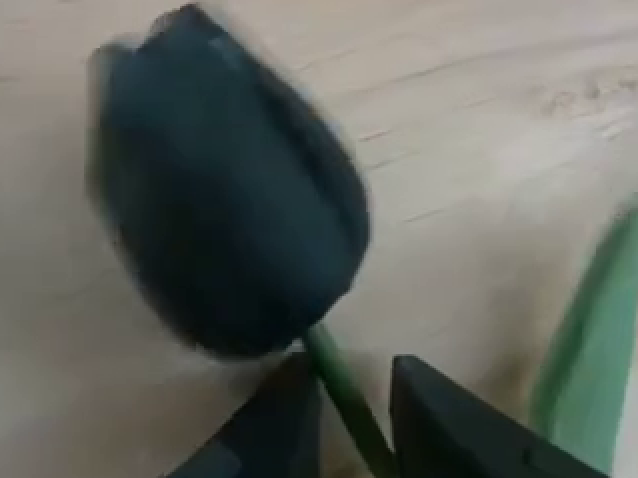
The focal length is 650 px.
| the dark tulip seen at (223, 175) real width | 3.1 cm |
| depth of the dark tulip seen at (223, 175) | 7.7 cm |
